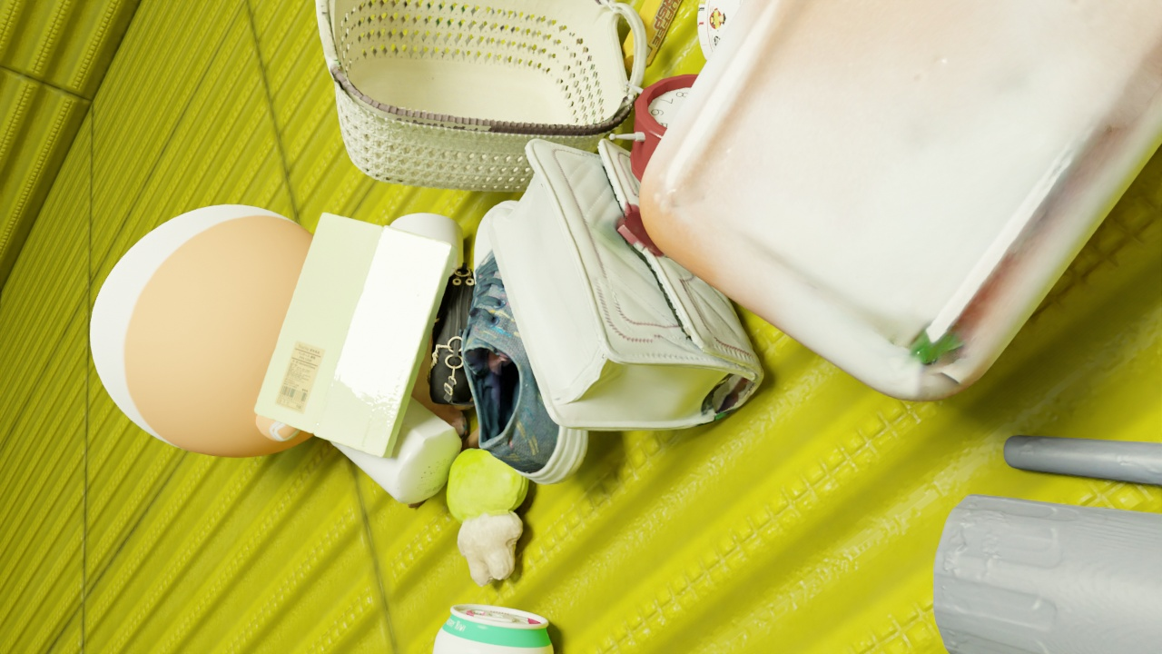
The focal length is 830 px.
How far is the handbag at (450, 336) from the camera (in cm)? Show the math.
Edge pixels: (464, 264), (463, 408)
True size ~ 12.6 cm
Size in pixels = sqrt((464 - 463)**2 + (408 - 264)**2) = 144 px
Distance from the camera = focal length * true size / size in pixels = 830 * 12.6 / 144 = 72.6 cm
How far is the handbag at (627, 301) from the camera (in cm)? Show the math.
Edge pixels: (536, 139), (670, 430)
True size ~ 21.9 cm
Size in pixels = sqrt((670 - 536)**2 + (430 - 139)**2) = 320 px
Distance from the camera = focal length * true size / size in pixels = 830 * 21.9 / 320 = 56.8 cm
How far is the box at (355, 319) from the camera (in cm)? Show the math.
Edge pixels: (389, 226), (319, 437)
True size ~ 18.6 cm
Size in pixels = sqrt((389 - 319)**2 + (437 - 226)**2) = 222 px
Distance from the camera = focal length * true size / size in pixels = 830 * 18.6 / 222 = 69.5 cm
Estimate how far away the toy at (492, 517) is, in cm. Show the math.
Edge pixels: (492, 455), (475, 582)
True size ~ 10.6 cm
Size in pixels = sqrt((492 - 475)**2 + (582 - 455)**2) = 128 px
Distance from the camera = focal length * true size / size in pixels = 830 * 10.6 / 128 = 68.7 cm
